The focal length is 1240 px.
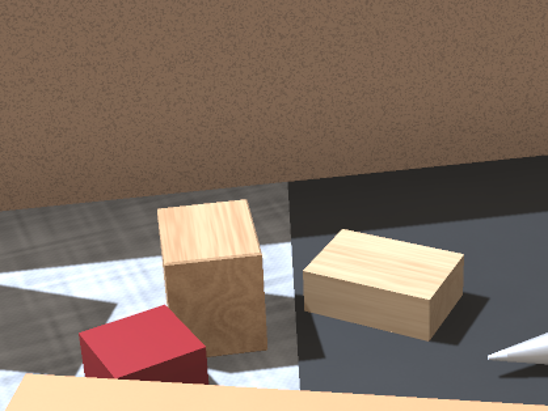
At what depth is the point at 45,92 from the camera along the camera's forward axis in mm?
466

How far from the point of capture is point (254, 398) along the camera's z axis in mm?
333

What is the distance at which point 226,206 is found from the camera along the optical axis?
40.6 cm

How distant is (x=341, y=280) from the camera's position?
399mm

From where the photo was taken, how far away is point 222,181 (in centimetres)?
49.3

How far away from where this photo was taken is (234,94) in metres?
0.477

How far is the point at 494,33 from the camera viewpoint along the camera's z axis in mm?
480

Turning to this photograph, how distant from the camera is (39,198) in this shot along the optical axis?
0.486m
